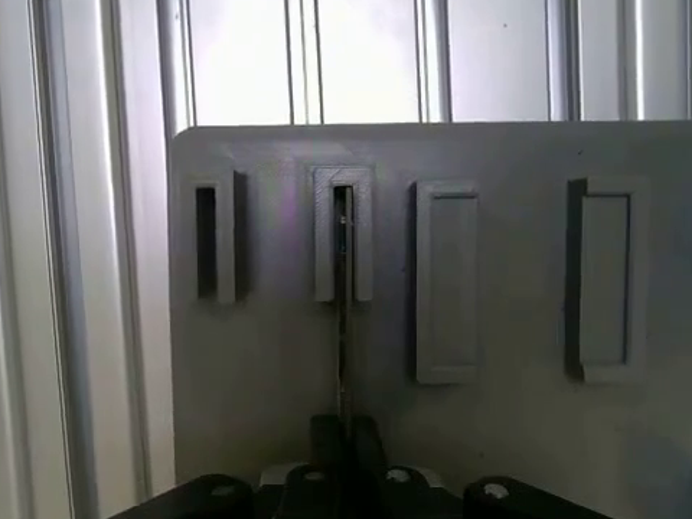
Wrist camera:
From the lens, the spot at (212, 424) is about 0.173 m away.
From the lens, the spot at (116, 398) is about 0.176 m away.
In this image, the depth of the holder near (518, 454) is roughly 0.178 m.
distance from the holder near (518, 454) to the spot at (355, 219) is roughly 0.088 m
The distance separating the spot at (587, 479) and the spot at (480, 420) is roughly 0.038 m.
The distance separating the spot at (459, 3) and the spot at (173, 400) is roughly 0.150 m.
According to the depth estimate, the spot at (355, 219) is 0.168 m from the camera.
